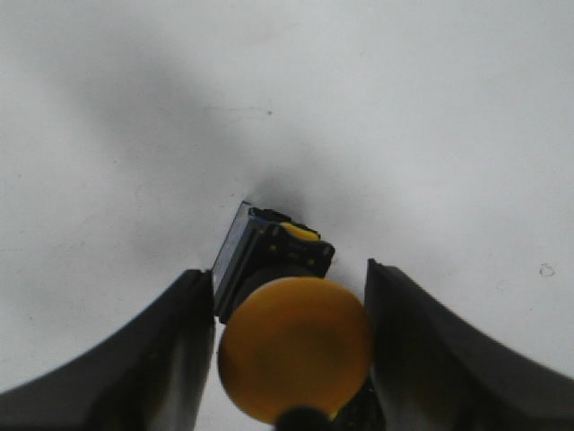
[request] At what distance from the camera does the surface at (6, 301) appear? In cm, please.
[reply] 16.2 cm
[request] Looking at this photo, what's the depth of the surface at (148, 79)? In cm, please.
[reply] 15.4 cm
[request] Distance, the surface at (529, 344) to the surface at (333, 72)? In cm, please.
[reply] 16.6 cm
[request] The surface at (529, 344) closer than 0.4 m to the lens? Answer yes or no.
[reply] Yes
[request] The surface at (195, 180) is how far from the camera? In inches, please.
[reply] 6.5 in
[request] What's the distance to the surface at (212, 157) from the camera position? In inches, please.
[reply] 6.5 in
